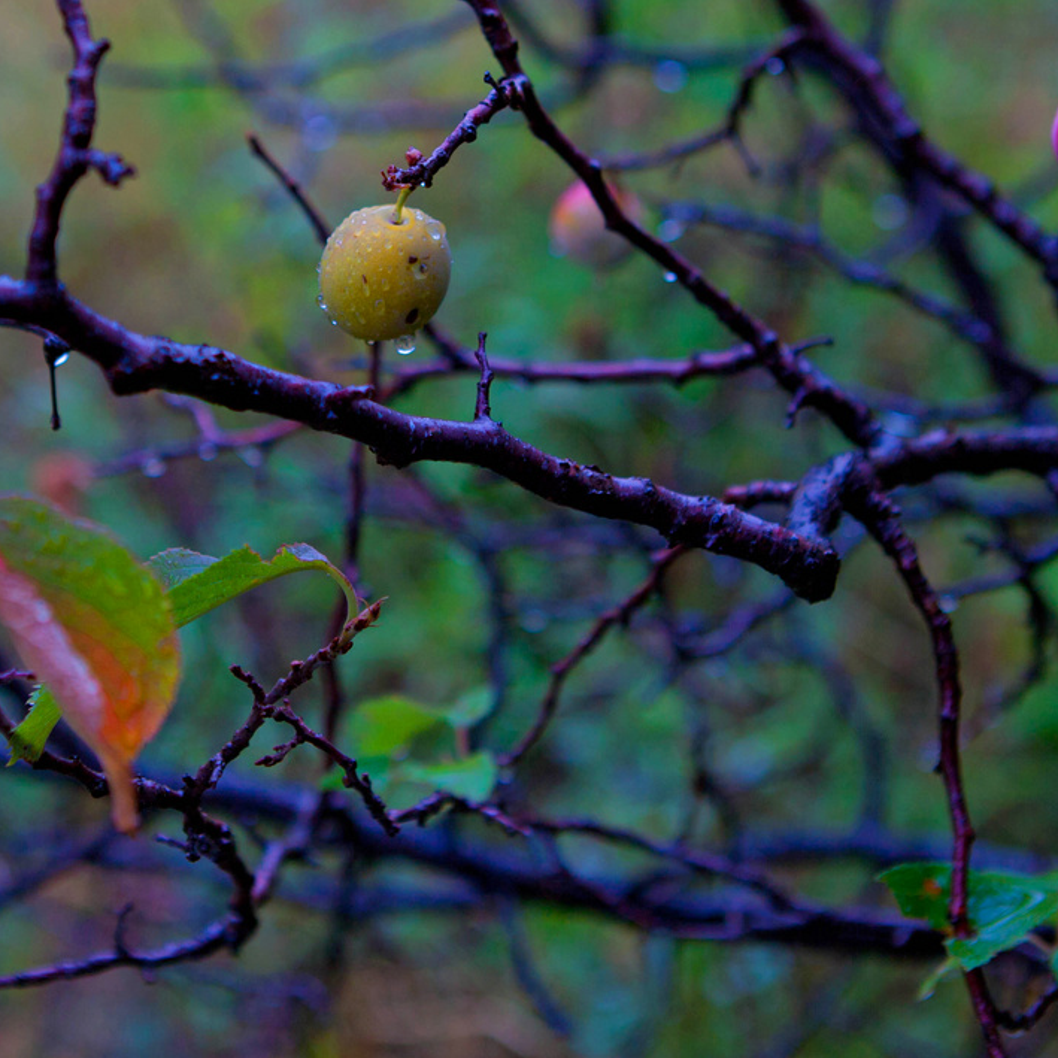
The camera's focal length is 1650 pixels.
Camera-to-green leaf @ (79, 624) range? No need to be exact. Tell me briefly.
Somewhere near 8 inches.

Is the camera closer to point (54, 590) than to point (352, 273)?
Yep.

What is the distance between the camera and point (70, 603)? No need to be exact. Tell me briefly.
8 inches.

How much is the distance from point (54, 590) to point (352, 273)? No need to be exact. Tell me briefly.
Around 4 inches, point to point.

